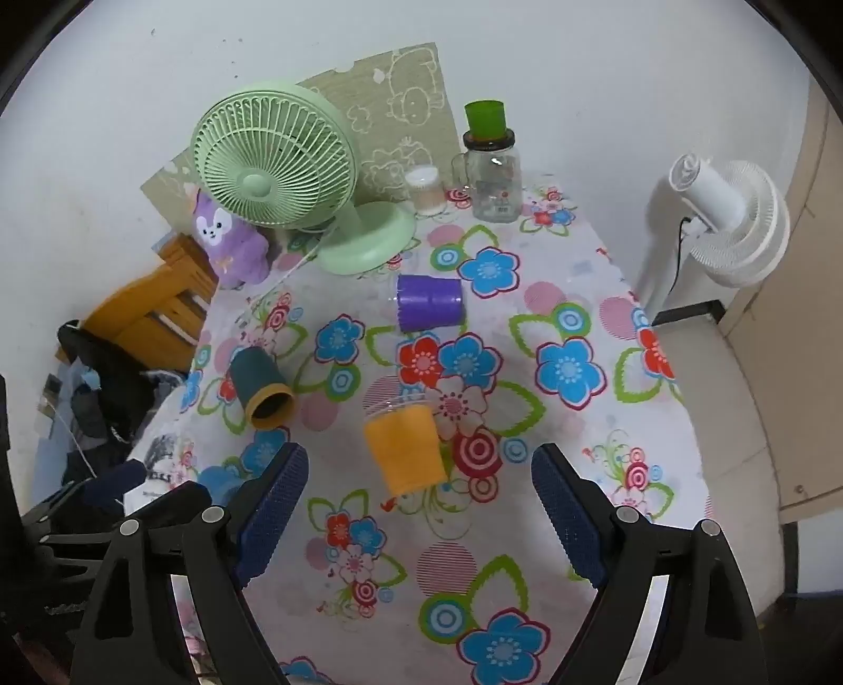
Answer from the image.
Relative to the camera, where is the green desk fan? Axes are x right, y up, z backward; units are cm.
(-14.7, 21.2, -25.5)
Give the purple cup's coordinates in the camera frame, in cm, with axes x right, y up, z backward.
(1.0, 6.2, -35.0)
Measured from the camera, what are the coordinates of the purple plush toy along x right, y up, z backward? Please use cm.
(-32.6, 19.9, -48.7)
